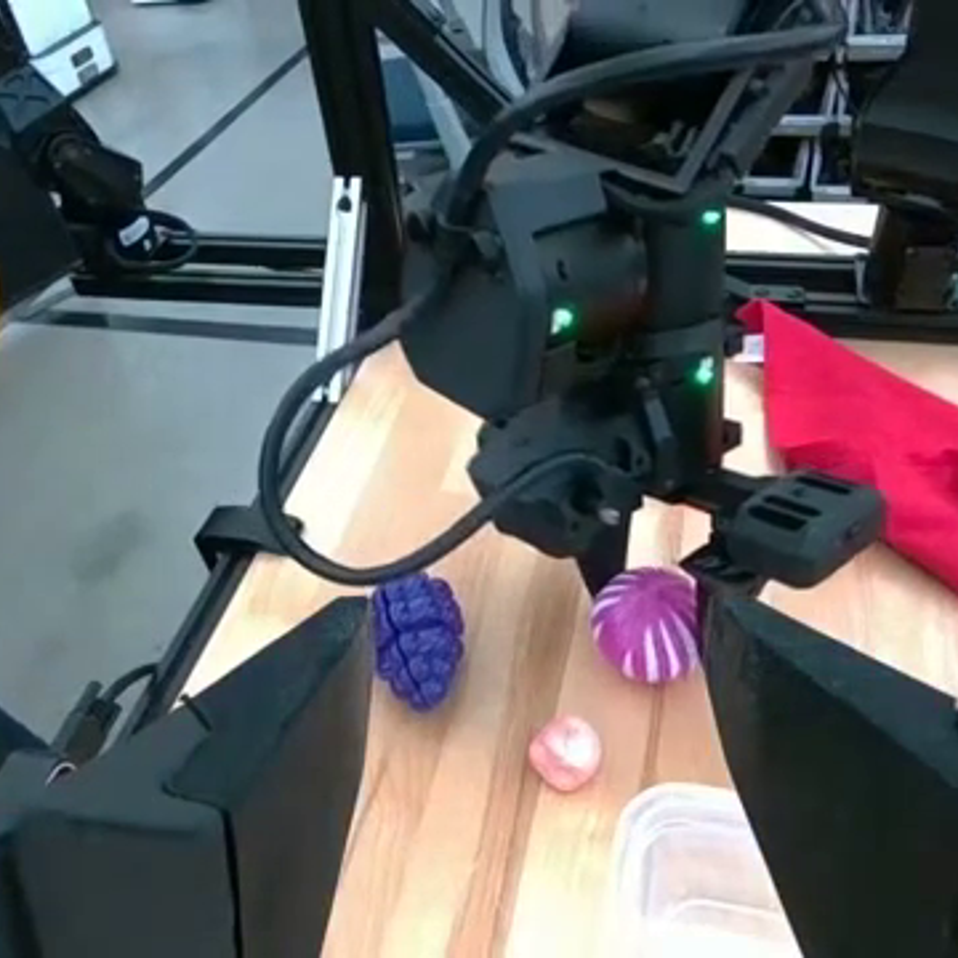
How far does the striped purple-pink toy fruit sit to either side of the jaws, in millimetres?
76 mm to the right
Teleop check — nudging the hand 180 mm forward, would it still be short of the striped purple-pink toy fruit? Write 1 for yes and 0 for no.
1
